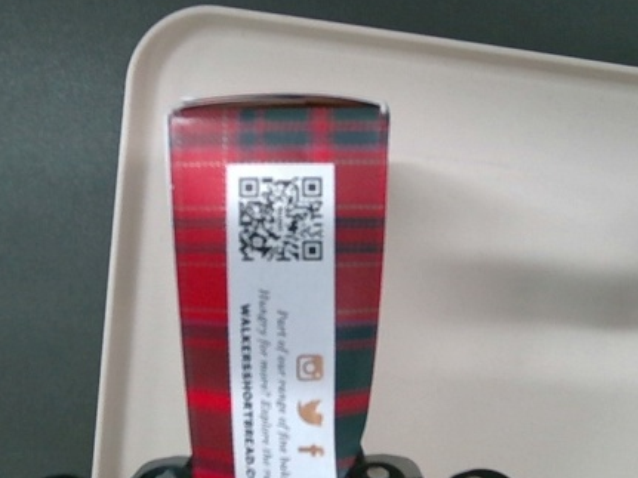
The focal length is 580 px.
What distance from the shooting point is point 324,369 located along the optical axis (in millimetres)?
111

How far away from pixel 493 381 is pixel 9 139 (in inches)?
9.62

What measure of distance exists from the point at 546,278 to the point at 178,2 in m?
0.206

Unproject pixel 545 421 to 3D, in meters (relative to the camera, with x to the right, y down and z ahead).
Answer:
(0.108, 0.087, 0.272)

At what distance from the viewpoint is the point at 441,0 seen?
0.830 feet

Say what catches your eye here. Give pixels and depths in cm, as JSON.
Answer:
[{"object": "red cookie box", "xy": [277, 321], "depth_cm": 11.0}, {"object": "tray", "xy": [542, 381], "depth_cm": 26.9}]

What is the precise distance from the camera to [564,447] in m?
0.274

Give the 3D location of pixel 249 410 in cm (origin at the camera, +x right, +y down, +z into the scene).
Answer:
(-1.4, 3.4, 11.4)

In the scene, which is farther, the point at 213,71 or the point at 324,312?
the point at 213,71

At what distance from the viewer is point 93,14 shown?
24.7cm

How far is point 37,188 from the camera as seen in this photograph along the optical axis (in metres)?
0.254

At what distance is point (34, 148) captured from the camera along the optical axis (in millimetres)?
252

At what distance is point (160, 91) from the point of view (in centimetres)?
25.0

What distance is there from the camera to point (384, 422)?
26.9 centimetres

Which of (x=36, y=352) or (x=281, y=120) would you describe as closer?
(x=281, y=120)

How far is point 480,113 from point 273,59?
9.5 centimetres

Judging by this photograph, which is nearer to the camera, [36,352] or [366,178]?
[366,178]

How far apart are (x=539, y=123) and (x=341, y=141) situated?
184mm
